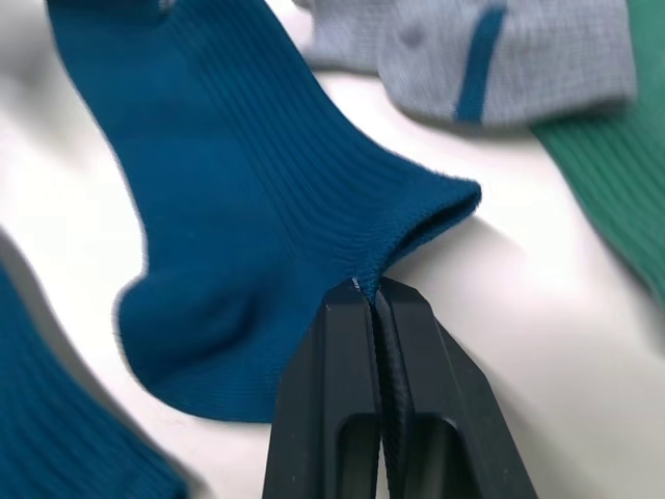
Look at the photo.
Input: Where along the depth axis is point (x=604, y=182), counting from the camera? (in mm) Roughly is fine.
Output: About 111 mm from the camera.
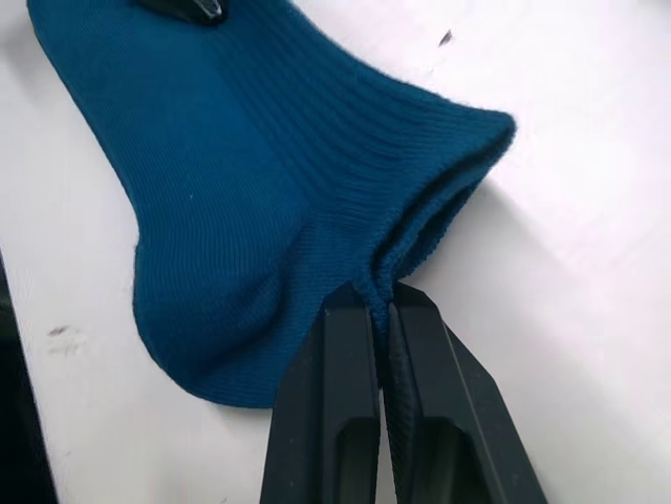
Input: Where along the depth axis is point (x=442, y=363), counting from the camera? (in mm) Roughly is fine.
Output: About 66 mm from the camera.
